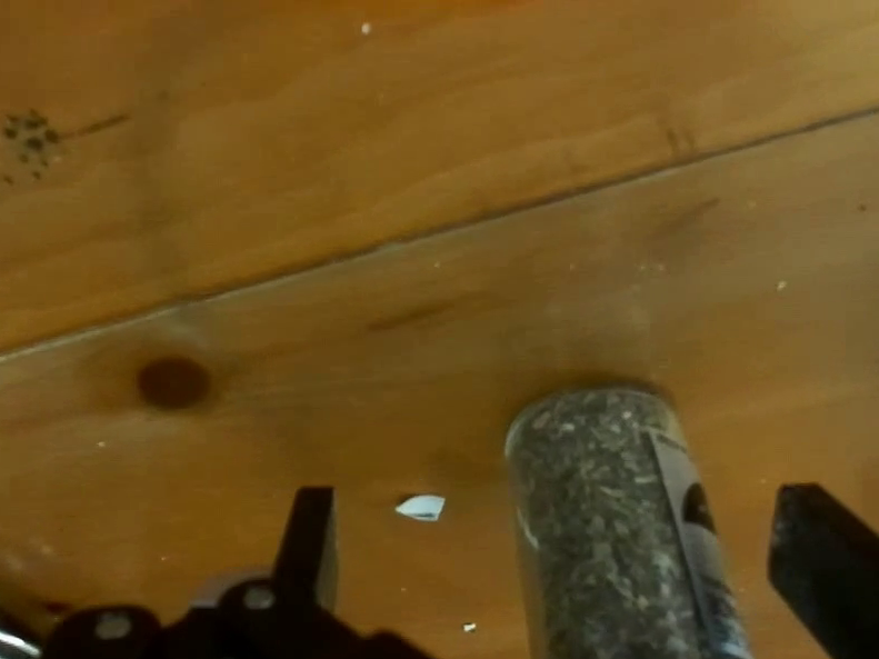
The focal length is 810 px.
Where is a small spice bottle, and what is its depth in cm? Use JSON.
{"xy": [636, 626], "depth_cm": 15.2}
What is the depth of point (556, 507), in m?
0.177
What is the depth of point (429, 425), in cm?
19.9
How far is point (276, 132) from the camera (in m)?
0.138
